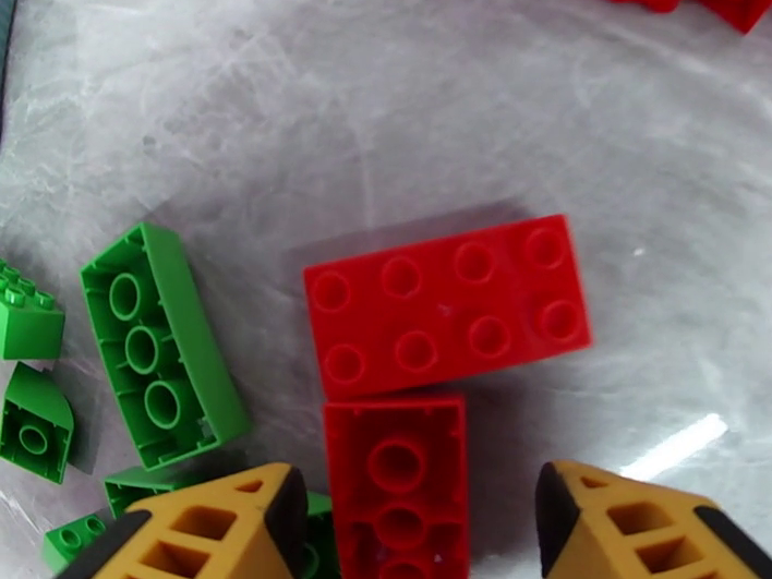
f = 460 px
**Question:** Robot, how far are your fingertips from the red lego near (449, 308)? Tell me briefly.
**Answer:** The red lego near (449, 308) sits 3.9 cm from the gripper's fingertips.

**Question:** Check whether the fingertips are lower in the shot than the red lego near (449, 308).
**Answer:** Yes.

